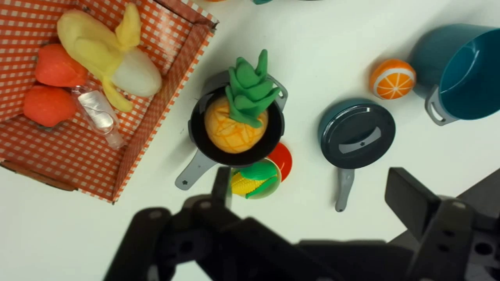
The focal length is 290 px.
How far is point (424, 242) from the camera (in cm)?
8.7
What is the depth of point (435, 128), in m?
0.475
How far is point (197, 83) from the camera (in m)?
0.403
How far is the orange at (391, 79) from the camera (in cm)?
39.4
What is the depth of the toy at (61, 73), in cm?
35.4
